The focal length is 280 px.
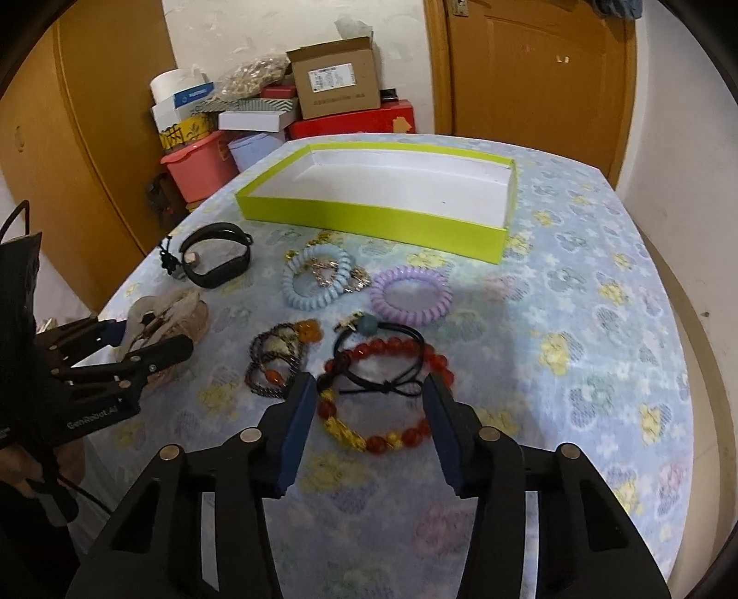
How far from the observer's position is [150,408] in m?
0.152

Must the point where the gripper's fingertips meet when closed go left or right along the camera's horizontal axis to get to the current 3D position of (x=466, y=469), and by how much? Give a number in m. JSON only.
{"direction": "right", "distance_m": 0.026}

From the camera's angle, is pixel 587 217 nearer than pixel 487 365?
No

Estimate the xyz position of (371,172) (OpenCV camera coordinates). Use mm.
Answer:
(5, -168, 320)

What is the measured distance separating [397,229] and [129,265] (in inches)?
34.59

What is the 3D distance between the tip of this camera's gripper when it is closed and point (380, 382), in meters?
0.023

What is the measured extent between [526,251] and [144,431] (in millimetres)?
324

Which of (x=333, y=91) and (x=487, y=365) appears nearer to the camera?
(x=487, y=365)

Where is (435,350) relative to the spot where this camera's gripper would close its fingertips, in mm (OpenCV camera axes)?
(38, -13, 31)

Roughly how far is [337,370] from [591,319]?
0.175 m

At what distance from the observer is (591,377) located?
0.426 ft

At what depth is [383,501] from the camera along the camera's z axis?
0.111m

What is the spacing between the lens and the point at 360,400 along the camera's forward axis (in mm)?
147

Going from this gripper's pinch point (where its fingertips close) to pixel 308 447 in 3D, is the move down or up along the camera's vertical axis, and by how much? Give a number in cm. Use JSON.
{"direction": "down", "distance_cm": 3.5}

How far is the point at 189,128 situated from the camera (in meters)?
0.625

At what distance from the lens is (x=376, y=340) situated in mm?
163

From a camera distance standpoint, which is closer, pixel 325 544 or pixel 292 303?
pixel 325 544

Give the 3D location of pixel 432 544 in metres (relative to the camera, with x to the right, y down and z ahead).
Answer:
(0.029, 0.107, 0.093)

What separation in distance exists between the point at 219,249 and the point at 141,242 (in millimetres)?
715

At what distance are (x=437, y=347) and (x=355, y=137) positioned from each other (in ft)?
1.424

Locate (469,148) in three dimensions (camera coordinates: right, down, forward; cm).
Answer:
(15.1, -24.2, 35.6)

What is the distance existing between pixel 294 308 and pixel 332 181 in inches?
7.74

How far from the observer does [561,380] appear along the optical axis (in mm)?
134

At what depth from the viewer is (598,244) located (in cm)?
19.9

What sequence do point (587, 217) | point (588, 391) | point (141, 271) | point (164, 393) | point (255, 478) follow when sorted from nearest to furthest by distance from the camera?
point (255, 478) < point (588, 391) < point (164, 393) < point (587, 217) < point (141, 271)

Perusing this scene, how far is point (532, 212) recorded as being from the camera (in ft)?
0.777

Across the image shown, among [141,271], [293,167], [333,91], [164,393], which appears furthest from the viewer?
[333,91]
